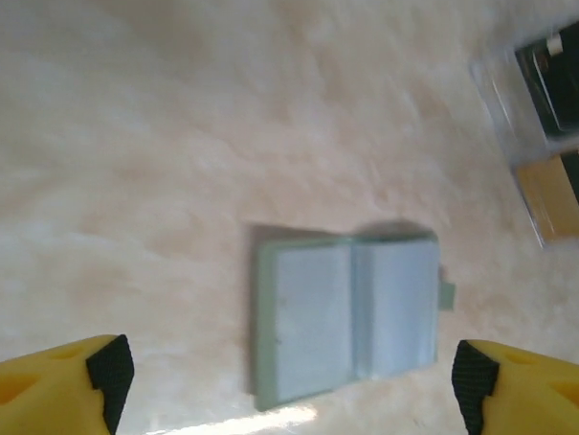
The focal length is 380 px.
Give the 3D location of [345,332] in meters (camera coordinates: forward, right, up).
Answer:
(0.255, 0.038, -0.078)

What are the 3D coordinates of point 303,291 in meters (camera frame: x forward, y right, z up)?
(0.242, 0.009, -0.048)

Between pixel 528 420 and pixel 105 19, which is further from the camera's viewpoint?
pixel 105 19

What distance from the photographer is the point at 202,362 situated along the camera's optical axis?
8.73 inches

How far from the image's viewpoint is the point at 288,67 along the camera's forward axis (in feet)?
0.807

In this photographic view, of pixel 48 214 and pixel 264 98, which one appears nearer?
pixel 48 214

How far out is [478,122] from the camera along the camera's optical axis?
327 mm

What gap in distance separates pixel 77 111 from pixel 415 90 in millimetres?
237

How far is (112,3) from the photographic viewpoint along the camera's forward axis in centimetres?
20.0

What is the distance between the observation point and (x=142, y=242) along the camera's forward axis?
20.7cm

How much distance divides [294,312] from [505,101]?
274mm

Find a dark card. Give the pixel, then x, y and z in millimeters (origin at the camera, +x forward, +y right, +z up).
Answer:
(563,78), at (286, 210, 107)

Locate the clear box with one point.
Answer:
(501, 101)

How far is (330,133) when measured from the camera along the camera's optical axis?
0.260 metres

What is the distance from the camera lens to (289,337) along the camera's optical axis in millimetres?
237

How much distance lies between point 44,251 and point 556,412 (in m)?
0.209

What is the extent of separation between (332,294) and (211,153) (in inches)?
4.73

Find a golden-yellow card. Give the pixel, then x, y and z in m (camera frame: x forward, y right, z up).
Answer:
(562, 192), at (0.319, 0.233, 0.022)

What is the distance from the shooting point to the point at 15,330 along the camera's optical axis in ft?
0.596

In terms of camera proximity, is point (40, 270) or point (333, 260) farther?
point (333, 260)
